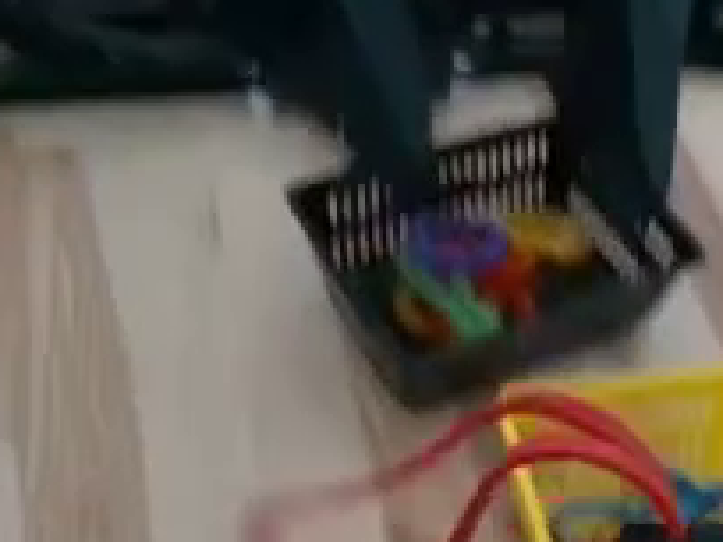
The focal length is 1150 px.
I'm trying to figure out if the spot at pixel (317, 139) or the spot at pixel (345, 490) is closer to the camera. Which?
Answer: spot at pixel (345, 490)
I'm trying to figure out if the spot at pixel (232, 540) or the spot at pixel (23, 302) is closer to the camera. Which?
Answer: spot at pixel (232, 540)
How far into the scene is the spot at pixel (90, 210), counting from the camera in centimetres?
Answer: 58.3
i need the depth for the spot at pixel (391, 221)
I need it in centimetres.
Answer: 54.6
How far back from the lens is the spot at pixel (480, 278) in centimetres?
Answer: 51.6
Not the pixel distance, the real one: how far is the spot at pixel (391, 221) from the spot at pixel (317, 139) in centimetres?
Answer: 9.8
